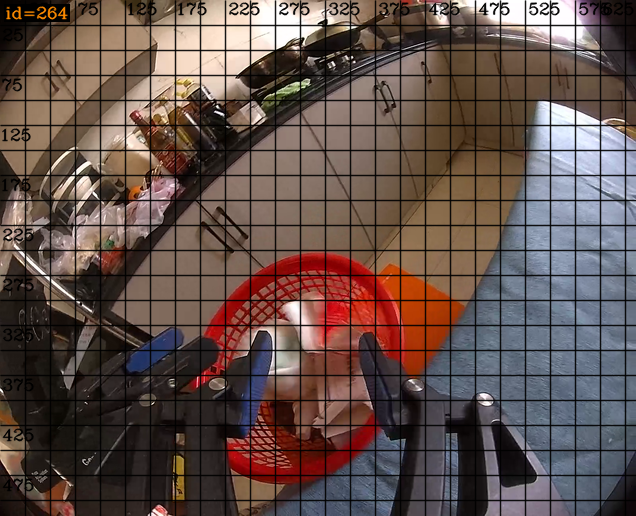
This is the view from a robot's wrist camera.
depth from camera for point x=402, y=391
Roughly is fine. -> Looks like 75 mm.
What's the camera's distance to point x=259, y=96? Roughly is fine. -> 784 mm.
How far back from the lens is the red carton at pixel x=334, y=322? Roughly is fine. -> It's roughly 200 mm from the lens.
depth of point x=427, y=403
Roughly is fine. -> Around 65 mm.
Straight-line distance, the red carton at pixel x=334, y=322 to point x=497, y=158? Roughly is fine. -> I get 1615 mm.
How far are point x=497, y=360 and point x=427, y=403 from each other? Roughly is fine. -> The distance is about 87 mm.
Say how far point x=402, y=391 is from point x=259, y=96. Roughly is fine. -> approx 1073 mm
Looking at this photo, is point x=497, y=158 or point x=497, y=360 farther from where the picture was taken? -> Probably point x=497, y=158.
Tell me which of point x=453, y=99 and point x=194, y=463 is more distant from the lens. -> Looks like point x=453, y=99.
